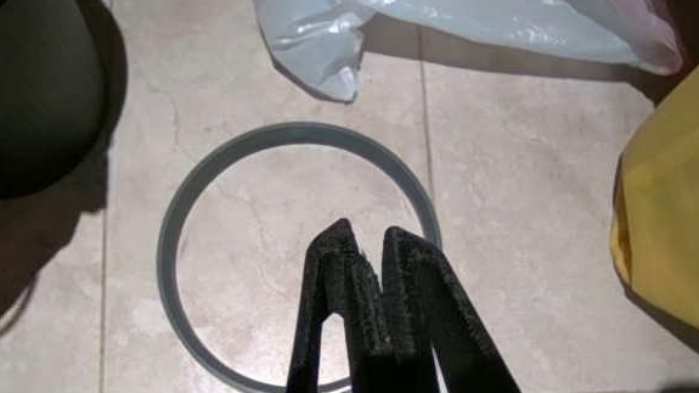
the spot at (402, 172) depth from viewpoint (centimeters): 71
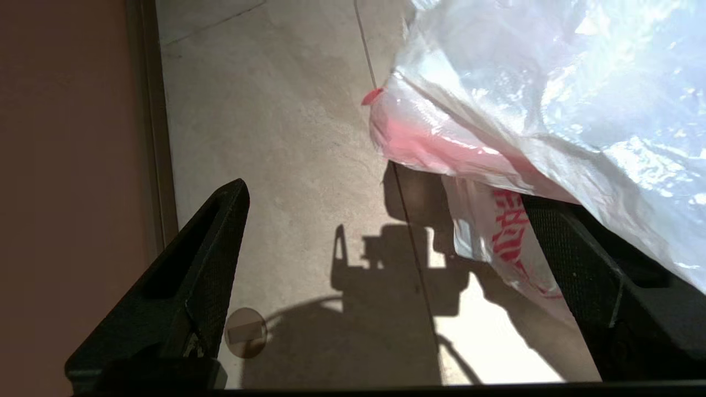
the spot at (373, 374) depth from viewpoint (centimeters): 38
